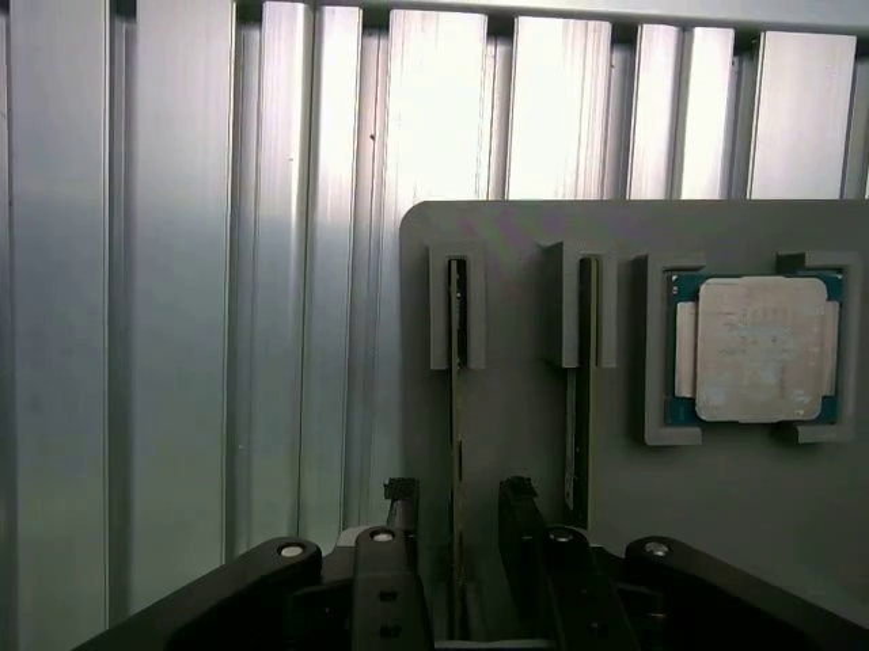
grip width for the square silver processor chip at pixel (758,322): 3.8 centimeters
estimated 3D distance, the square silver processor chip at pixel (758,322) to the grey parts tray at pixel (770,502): 6.3 centimeters
